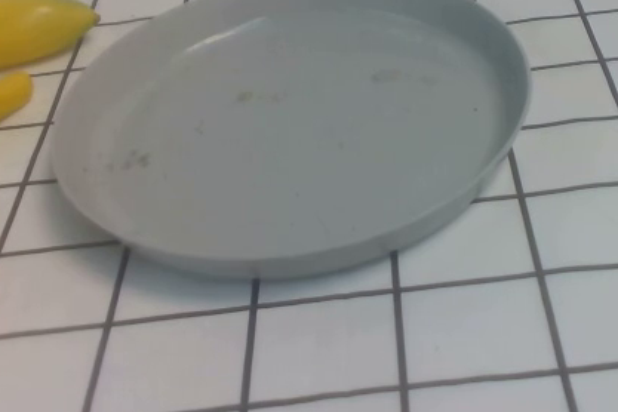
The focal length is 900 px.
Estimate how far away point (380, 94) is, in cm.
37.9
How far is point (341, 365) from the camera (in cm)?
27.9
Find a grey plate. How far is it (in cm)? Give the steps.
Position in the image: (300, 116)
Opposite edges: (56, 174), (529, 79)
Size in the image = √((529 - 56)² + (174 - 79)²) = 482 px
Physical size ≈ 18.4 cm
Depth = focal length × physical size / size in the image = 900 × 18.4 / 482 = 34.4 cm
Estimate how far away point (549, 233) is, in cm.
31.5
